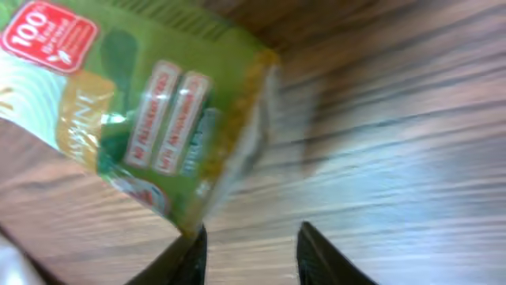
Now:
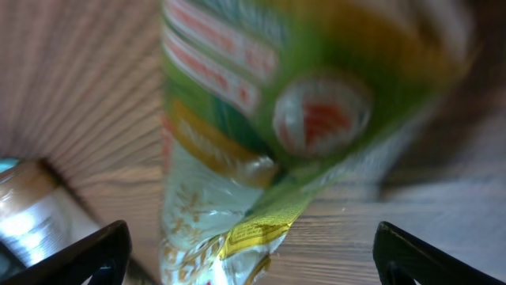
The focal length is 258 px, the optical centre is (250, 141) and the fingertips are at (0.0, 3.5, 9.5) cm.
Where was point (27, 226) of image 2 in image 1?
out of view
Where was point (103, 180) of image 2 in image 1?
[15, 186]
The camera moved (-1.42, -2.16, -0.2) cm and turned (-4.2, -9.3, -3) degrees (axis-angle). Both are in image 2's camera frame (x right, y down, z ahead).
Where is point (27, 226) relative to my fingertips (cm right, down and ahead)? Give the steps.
Same point in image 1: out of view, so can't triangulate
Depth ≈ 19.5 cm
Right of the camera ≈ -17.1 cm
Down from the camera ≈ 6.6 cm
Offset = (right, down, depth) − fingertips = (-17.1, 6.6, 19.5) − (0.0, 3.5, 9.5) = (-17.1, 3.1, 10.0) cm
Between the fingers? no
